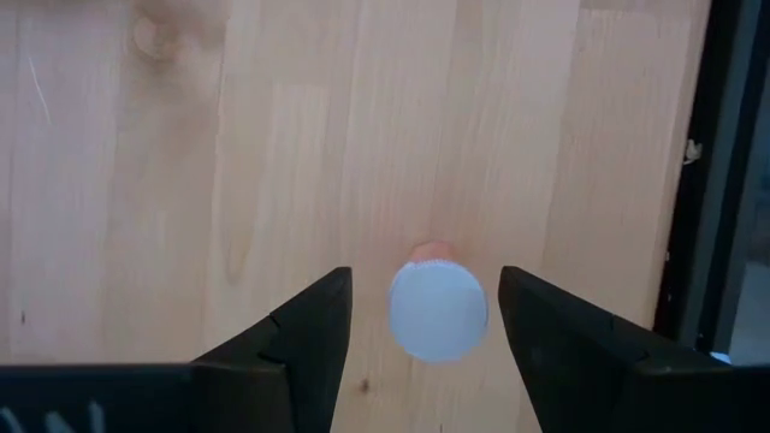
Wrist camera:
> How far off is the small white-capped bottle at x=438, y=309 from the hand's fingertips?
1.0 centimetres.
